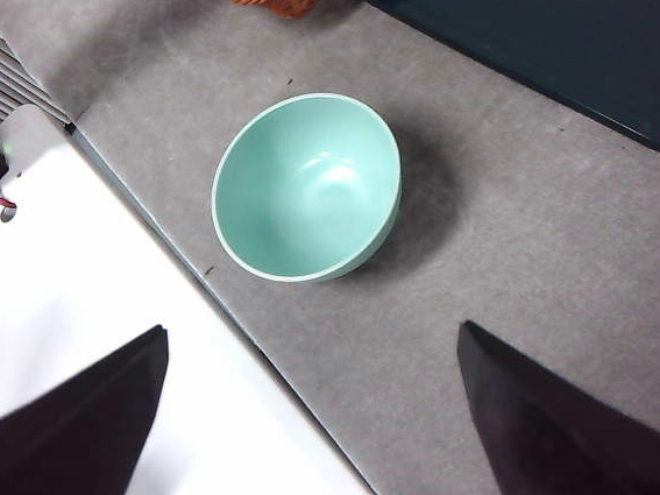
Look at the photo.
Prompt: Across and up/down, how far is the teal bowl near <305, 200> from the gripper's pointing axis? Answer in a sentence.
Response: The in-plane displacement from the gripper axis to the teal bowl near <305, 200> amounts to 0.6 centimeters left and 5.1 centimeters down.

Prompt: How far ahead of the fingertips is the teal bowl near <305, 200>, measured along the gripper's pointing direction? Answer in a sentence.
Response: The approach depth from the fingertips to the teal bowl near <305, 200> is about 23.8 centimeters.

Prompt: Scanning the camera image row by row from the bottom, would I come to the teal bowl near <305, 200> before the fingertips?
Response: No.

